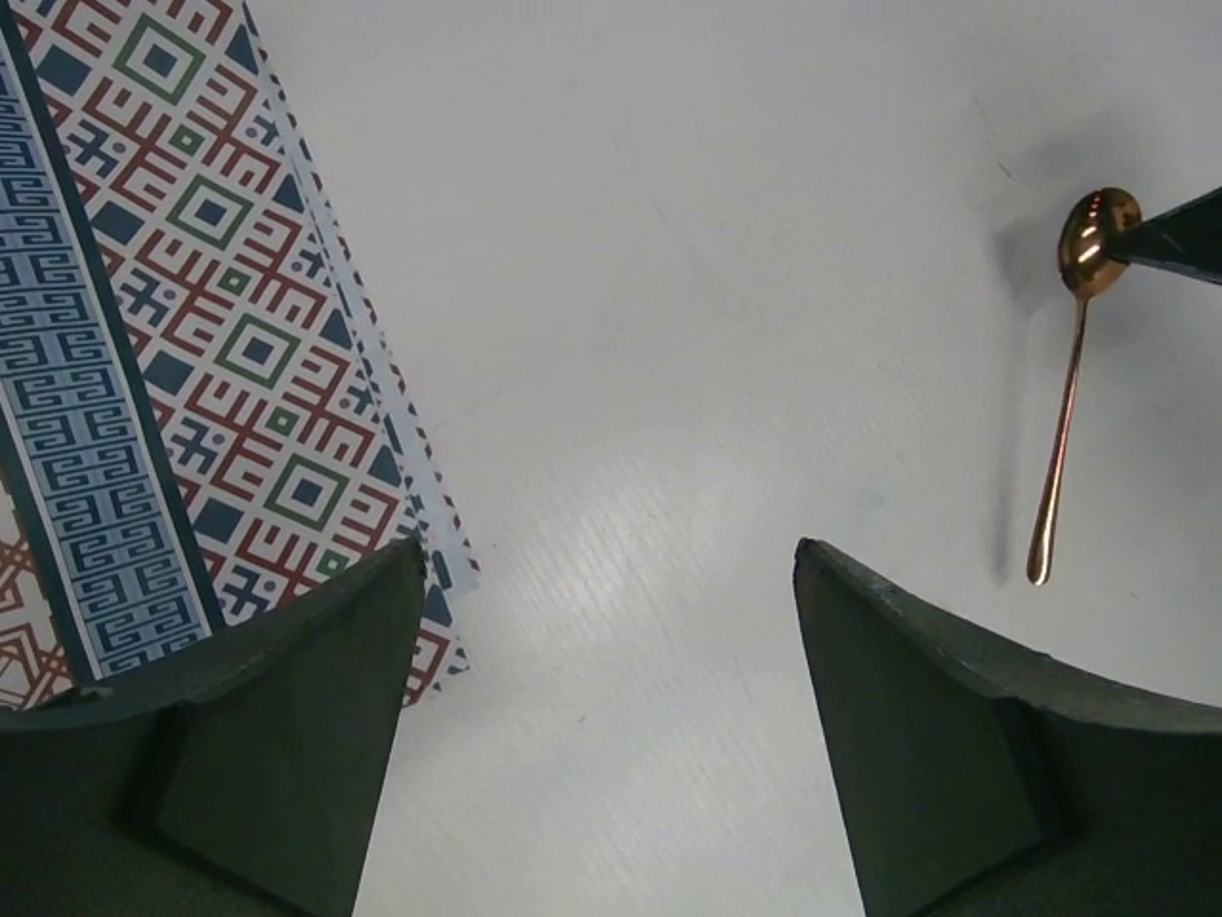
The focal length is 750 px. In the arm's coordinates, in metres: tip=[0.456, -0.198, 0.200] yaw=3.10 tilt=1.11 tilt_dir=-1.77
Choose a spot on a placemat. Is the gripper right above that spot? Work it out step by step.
Placemat: pixel (182, 363)
Spot straight below the gripper: (484, 592)
Offset right in the image ≈ -0.124 m
Offset up in the image ≈ 0.087 m
Image right, in the arm's axes = (cos(yaw), sin(yaw)) = (cos(3.10), sin(3.10)) = (-0.999, 0.042)
Image up, in the arm's axes = (-sin(yaw), cos(yaw)) = (-0.042, -0.999)
Move = offset right * image right + offset up * image up = -0.124 * (-0.999, 0.042) + 0.087 * (-0.042, -0.999) = (0.120, -0.092) m
New position = tip + move = (0.456, -0.198) + (0.120, -0.092) = (0.576, -0.290) m
Length of the move = sqrt(0.120^2 + (-0.092)^2) = 0.151 m
Lined up (within 0.02 m)? 0.151 >= 0.02, so no
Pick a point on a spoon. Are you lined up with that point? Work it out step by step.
Spoon: pixel (1062, 411)
Spot straight below the gripper: (484, 592)
Offset right in the image ≈ 0.324 m
Offset up in the image ≈ 0.106 m
Image right, in the arm's axes = (cos(yaw), sin(yaw)) = (cos(3.10), sin(3.10)) = (-0.999, 0.042)
Image up, in the arm's axes = (-sin(yaw), cos(yaw)) = (-0.042, -0.999)
Move = offset right * image right + offset up * image up = 0.324 * (-0.999, 0.042) + 0.106 * (-0.042, -0.999) = (-0.328, -0.092) m
New position = tip + move = (0.456, -0.198) + (-0.328, -0.092) = (0.128, -0.290) m
Length of the move = sqrt((-0.328)^2 + (-0.092)^2) = 0.341 m
Lined up (within 0.02 m)? 0.341 >= 0.02, so no
